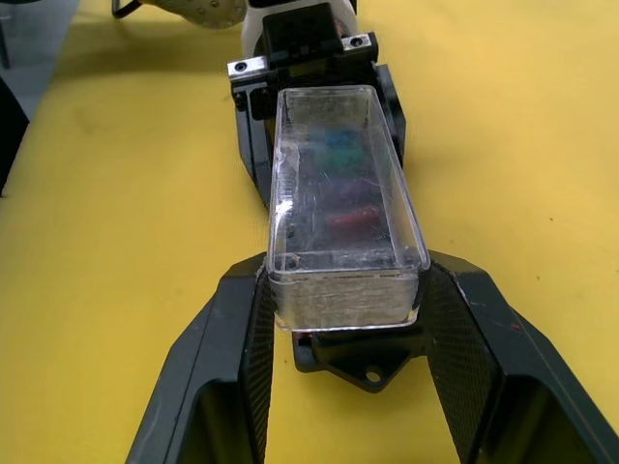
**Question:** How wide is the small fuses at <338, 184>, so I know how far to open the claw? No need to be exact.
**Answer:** It's about 4 cm across.

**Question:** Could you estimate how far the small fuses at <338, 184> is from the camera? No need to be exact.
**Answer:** Estimated at 11 cm.

